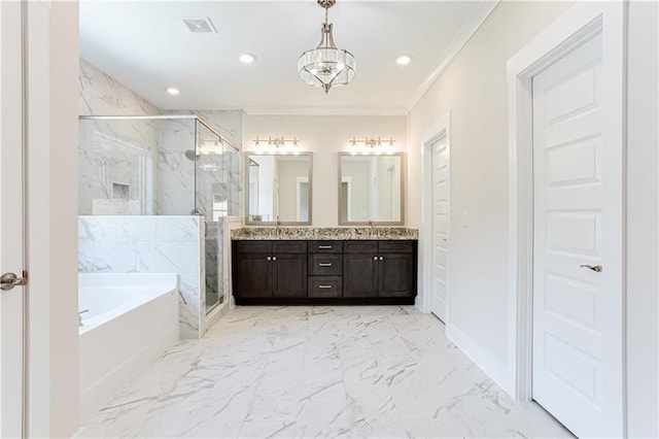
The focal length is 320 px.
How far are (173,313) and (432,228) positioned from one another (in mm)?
2788

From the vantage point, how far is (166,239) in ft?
9.46

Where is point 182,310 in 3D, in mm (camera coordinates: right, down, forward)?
(-1361, 845, 2938)

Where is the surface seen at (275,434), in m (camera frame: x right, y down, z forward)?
(-0.28, 1.10, 1.63)

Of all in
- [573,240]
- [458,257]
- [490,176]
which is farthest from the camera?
[458,257]

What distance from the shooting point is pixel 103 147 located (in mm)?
3219

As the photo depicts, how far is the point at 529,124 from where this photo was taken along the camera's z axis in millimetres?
1871

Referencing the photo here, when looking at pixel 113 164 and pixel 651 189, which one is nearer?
pixel 651 189

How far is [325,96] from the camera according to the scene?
13.0 ft

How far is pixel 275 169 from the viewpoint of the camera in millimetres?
4445

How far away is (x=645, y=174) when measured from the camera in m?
1.12

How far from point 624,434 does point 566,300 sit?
60 cm

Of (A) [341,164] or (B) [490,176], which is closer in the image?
(B) [490,176]

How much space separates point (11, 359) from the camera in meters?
1.07

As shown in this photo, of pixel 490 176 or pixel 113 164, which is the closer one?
pixel 490 176

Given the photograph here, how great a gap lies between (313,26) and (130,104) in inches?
101

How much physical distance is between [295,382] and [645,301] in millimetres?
1873

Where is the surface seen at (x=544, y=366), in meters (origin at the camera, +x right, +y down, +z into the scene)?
(1.23, 0.84, 1.81)

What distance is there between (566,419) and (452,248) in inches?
58.0

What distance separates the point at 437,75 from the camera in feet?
10.5

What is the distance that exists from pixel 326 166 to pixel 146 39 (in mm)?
2461

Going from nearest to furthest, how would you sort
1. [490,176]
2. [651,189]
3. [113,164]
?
1. [651,189]
2. [490,176]
3. [113,164]

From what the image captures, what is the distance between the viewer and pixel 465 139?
8.54ft
